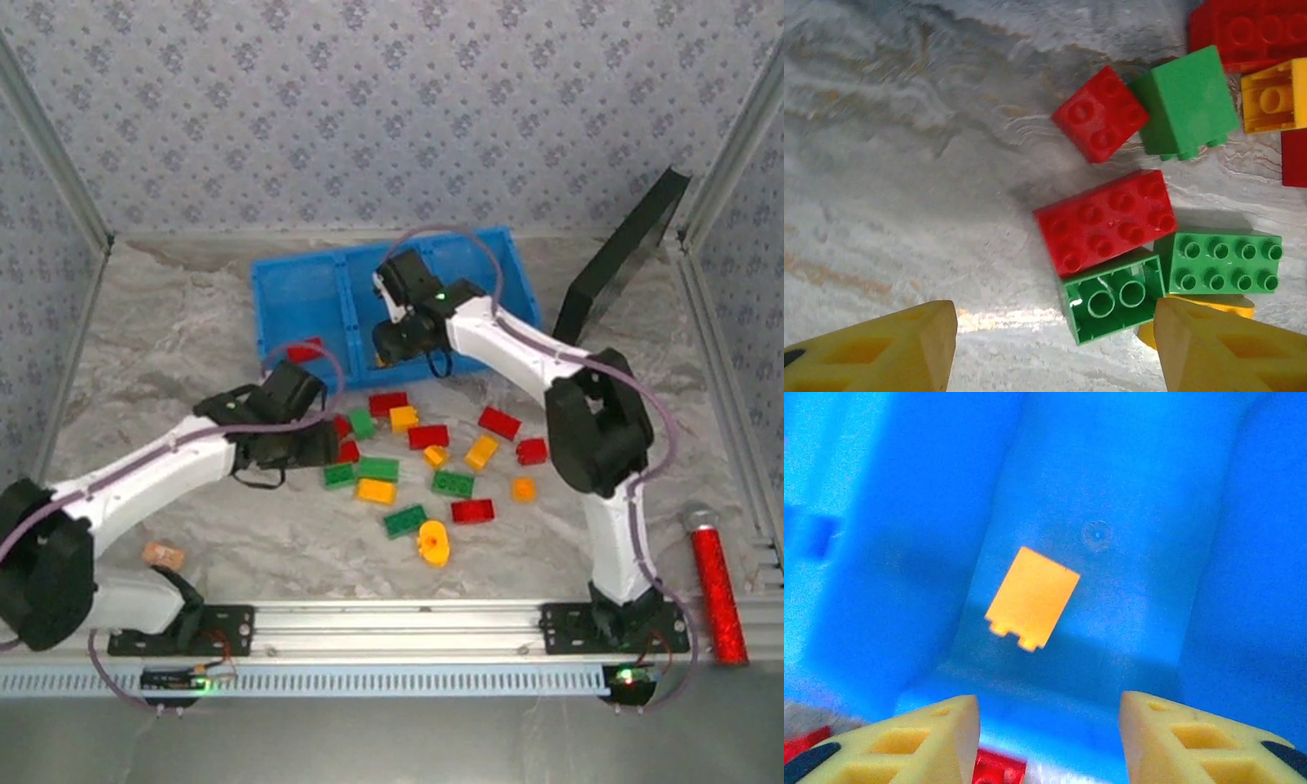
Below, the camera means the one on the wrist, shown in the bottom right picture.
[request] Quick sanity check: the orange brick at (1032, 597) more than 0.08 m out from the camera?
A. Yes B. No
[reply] A.
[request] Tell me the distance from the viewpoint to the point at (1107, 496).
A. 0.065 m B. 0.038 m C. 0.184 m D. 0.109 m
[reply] C.
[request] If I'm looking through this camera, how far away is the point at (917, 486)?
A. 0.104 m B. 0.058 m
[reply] A.
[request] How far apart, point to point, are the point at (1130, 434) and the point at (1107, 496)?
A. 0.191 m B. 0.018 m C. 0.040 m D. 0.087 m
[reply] C.
